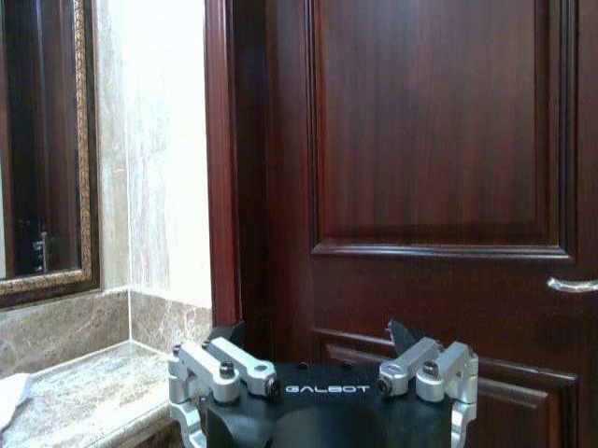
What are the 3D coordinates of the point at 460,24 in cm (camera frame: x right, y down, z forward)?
(26.3, -25.4, 50.1)

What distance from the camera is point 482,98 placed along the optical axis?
0.49 metres

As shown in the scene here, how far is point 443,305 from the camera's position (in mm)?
527

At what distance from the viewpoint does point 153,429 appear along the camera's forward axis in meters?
0.58

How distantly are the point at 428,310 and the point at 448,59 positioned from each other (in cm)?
32.8

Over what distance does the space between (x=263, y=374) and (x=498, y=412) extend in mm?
511

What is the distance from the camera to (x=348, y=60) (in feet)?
2.02

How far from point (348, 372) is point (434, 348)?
0.05m

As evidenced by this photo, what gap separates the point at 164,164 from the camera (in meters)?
0.82

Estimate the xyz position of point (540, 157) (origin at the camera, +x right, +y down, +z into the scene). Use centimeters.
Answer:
(35.4, -7.9, 44.6)

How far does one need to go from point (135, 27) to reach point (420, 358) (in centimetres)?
106.2

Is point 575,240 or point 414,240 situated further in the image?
point 414,240

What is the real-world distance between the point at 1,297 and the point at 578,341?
42.52 inches

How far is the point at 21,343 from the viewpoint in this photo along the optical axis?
27.46 inches

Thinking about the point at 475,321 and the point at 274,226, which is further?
the point at 274,226

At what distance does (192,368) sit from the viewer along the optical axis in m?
0.14

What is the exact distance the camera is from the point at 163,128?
0.82 meters

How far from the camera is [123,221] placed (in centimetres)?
90.3

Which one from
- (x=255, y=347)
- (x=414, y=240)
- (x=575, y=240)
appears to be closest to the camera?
(x=575, y=240)

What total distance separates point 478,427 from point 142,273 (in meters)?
0.86

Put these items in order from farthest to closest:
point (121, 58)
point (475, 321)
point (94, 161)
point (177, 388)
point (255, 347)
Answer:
point (121, 58), point (94, 161), point (255, 347), point (475, 321), point (177, 388)

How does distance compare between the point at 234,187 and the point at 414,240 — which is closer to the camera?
the point at 414,240

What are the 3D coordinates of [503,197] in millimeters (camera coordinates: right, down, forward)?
(317, -37, 474)
